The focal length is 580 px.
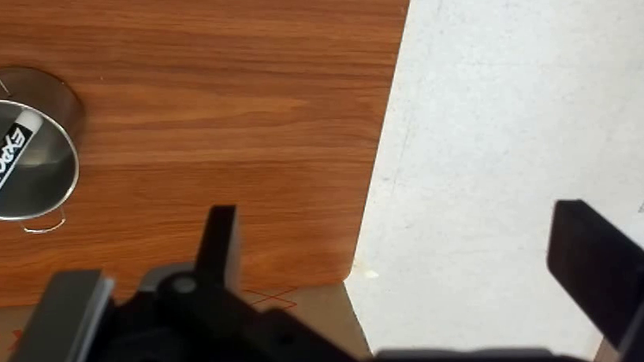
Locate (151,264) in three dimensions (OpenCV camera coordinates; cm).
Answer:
(-16.2, 8.0, 54.7)

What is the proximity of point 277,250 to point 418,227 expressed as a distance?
41.44 inches

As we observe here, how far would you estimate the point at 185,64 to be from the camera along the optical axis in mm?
437

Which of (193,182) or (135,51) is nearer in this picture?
(135,51)

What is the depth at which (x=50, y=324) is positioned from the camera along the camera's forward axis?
99 millimetres

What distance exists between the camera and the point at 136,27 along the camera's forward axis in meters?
0.41

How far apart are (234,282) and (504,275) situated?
5.706 ft

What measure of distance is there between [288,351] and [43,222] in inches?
18.52

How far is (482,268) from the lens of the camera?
1725mm

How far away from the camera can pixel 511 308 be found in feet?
6.15

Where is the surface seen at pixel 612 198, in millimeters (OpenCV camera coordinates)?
(819, 49, 1678)

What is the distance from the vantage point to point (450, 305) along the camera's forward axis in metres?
1.80

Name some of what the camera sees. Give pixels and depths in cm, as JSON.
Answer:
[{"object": "grey metal pot", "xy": [52, 93], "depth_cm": 39.6}, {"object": "reddish-brown table", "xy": [226, 107], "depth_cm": 46.6}]

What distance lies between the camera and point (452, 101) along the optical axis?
1364mm

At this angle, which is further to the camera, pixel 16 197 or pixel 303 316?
pixel 303 316

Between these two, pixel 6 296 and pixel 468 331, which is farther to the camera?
pixel 468 331

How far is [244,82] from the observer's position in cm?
45.6

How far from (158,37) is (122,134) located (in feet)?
0.29
